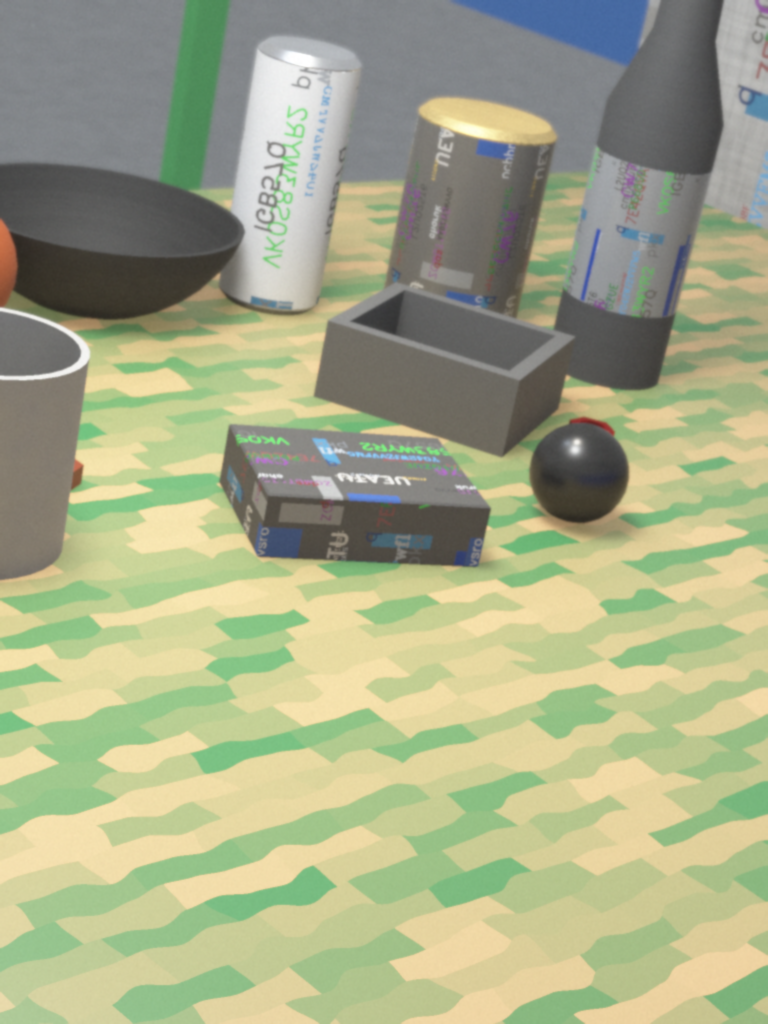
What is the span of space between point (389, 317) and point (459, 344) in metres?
0.037

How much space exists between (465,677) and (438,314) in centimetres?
32.3

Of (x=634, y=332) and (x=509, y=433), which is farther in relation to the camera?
(x=634, y=332)

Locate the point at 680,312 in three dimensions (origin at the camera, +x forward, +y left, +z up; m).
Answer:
(1.224, -0.174, 0.117)

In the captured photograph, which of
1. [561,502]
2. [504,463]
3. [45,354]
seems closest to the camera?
[45,354]

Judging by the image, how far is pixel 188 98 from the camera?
3.575 metres

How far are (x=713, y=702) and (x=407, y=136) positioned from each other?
4307 millimetres

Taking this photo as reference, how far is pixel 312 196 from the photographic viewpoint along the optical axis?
105.2 cm

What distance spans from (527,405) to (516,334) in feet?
0.204

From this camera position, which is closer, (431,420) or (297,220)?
(431,420)

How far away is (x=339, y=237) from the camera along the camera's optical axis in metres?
1.233

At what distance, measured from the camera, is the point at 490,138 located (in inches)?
41.82

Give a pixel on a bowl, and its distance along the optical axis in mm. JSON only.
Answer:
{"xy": [111, 226], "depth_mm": 1092}

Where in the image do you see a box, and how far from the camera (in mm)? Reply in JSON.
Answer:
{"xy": [352, 497], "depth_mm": 805}

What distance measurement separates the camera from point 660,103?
1.018m

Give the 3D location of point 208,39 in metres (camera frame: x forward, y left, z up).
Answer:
(3.551, 0.298, 0.802)

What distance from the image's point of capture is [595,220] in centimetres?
105.0

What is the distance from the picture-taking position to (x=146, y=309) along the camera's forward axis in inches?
39.73

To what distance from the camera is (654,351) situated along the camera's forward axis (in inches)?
42.21
